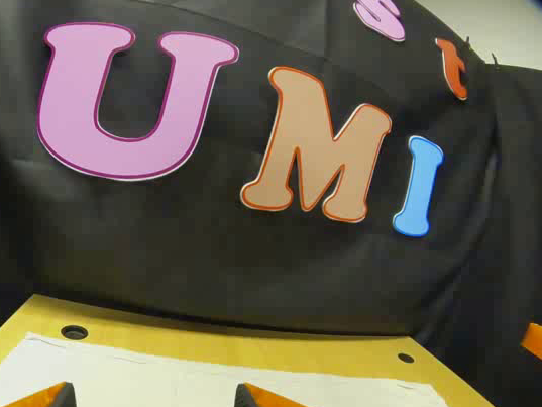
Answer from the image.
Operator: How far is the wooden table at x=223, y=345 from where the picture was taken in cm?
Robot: 55.3 cm
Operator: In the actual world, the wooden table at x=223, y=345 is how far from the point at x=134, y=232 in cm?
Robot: 29.6 cm
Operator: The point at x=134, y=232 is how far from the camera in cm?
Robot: 52.1 cm
